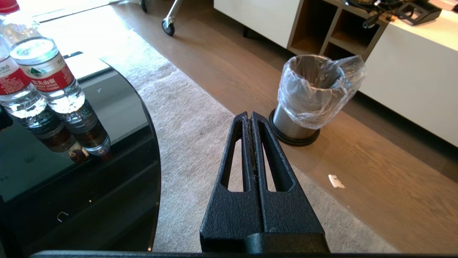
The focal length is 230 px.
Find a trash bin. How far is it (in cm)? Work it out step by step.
Location: (315, 93)
Edges: (283, 67), (337, 113)
Apparent size = √((337 − 283)² + (113 − 67)²) = 71 px
Physical size ≈ 23.8 cm
Distance from the camera = focal length × physical size ÷ apparent size = 230 × 23.8 ÷ 71 = 77.1 cm
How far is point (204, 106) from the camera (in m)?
1.082
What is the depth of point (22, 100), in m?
0.402
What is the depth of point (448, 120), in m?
0.845
